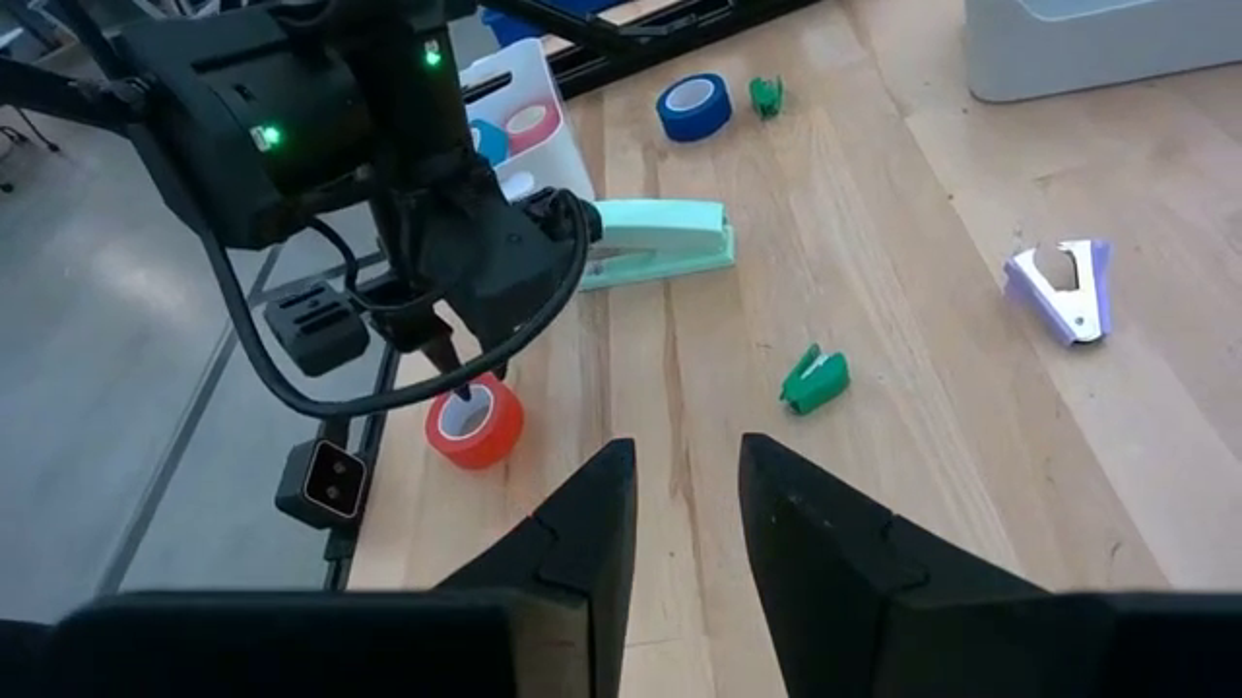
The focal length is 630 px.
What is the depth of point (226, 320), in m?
2.496
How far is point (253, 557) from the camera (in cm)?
166.1
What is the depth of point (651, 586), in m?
0.322
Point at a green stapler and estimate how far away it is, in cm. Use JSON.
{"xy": [651, 241], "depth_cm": 42.5}
